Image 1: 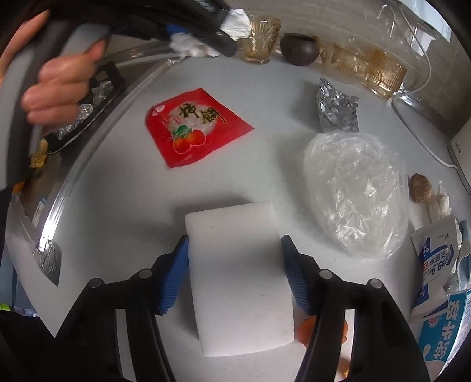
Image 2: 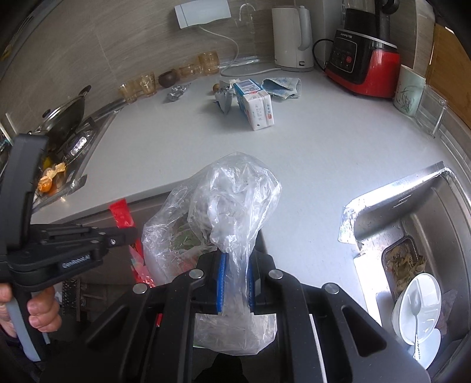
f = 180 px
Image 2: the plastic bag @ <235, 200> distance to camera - 10.3 cm
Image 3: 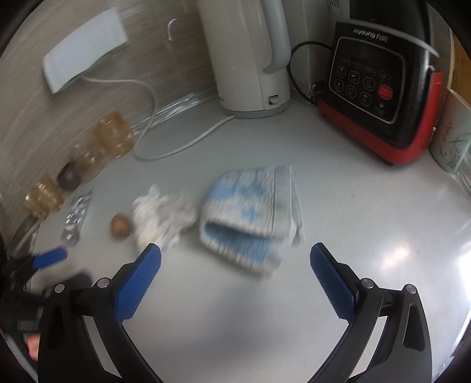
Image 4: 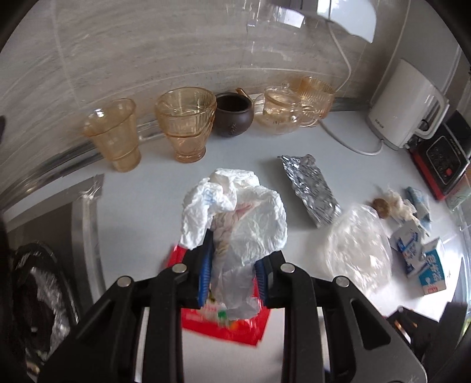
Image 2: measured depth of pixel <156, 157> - 32.2 cm
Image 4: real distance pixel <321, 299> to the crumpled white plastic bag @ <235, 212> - 6.0 cm
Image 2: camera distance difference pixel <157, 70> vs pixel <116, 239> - 41.9 cm
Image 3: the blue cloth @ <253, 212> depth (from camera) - 16.3 cm
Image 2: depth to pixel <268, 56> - 59.8 cm
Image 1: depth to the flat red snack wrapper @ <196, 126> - 17.9 cm
